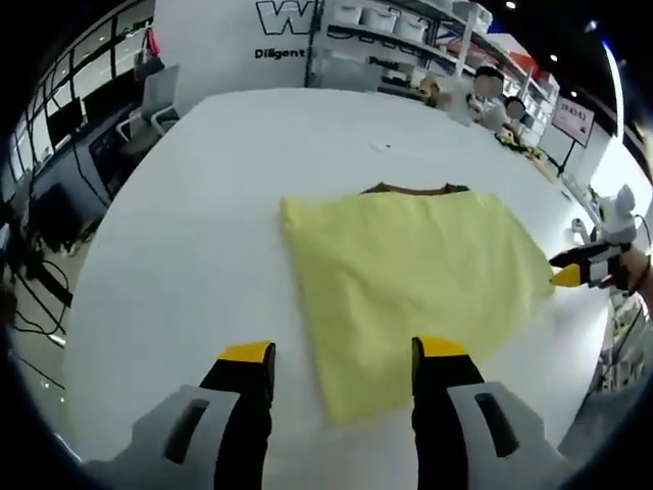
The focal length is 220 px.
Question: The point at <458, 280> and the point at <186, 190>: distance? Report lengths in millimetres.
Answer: Approximately 337mm.

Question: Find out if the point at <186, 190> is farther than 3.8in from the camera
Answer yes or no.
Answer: Yes.

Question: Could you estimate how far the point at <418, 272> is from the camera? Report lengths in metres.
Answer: Approximately 0.188m.

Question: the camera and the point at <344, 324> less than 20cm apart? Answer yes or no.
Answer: Yes.

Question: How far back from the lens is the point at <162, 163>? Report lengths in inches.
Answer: Approximately 10.6in.

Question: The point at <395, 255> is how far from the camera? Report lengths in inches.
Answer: Approximately 7.7in.

